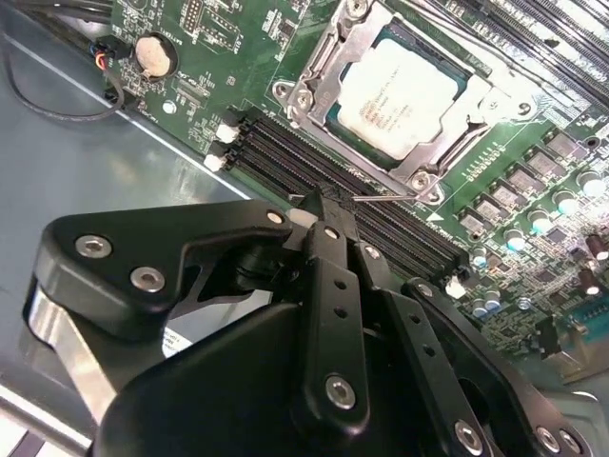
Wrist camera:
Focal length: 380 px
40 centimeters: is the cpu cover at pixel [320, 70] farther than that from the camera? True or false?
False

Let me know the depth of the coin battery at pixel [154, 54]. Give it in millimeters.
191 millimeters

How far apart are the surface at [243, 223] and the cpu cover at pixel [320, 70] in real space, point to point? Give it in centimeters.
10.1 centimeters

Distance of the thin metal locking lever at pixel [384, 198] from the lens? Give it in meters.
0.201 meters

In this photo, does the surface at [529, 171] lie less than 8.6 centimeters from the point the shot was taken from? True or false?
False

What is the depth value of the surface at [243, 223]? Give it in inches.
4.0 inches

